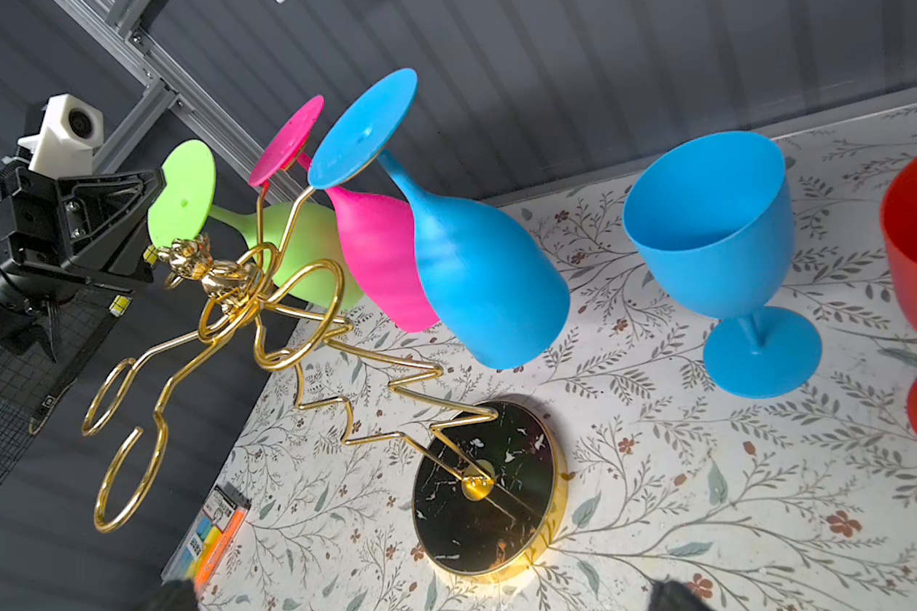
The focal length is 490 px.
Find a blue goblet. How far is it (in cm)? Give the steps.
Position in the image: (708, 210)
Edge pixels: (693, 140), (745, 397)
Size in pixels = √((745 − 693)² + (397 − 140)²) = 262 px
Real size ≈ 18.5 cm
Depth = focal length × real size ÷ size in pixels = 490 × 18.5 ÷ 262 = 34.6 cm
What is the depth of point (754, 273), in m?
0.270
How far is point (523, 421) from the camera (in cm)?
45.3
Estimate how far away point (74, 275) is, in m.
0.363
